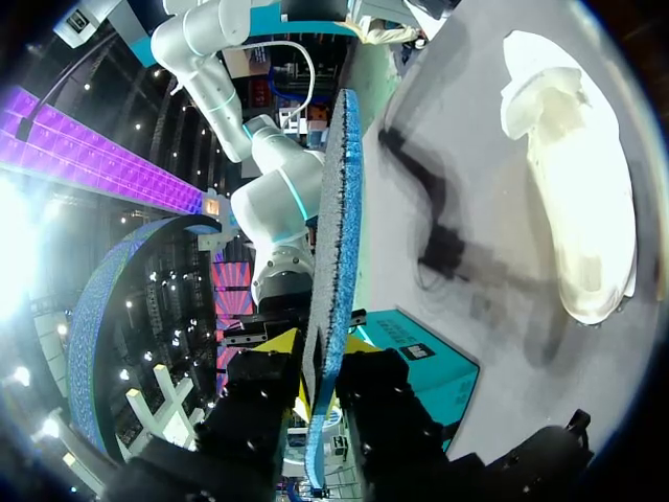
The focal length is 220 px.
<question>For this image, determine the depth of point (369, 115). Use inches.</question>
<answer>Estimated at 96.8in.</answer>
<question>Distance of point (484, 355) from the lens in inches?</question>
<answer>It's roughly 10.1in from the lens.</answer>
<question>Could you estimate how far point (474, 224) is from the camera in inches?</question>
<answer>Roughly 11.6in.</answer>
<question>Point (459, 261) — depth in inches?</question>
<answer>Maybe 13.4in.</answer>
